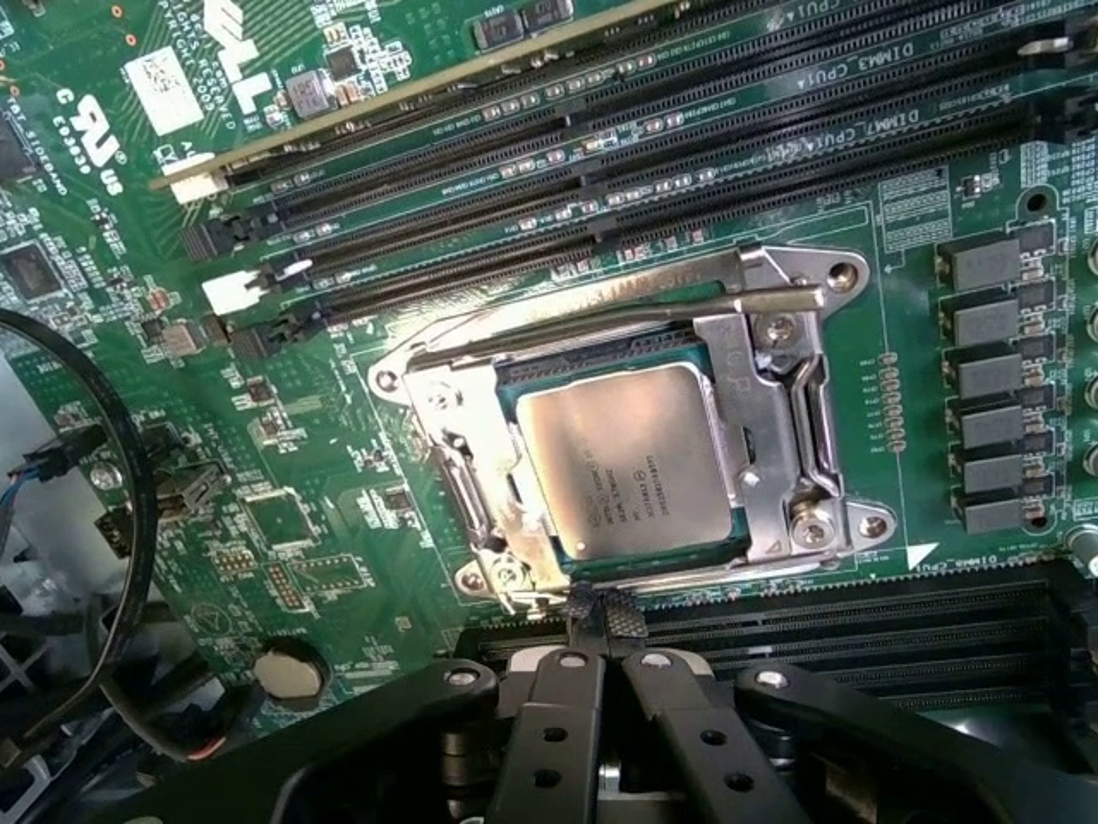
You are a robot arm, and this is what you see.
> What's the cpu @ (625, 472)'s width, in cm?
3.8cm
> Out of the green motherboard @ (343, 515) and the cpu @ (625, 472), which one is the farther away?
the green motherboard
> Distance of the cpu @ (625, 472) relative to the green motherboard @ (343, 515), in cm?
7.4cm
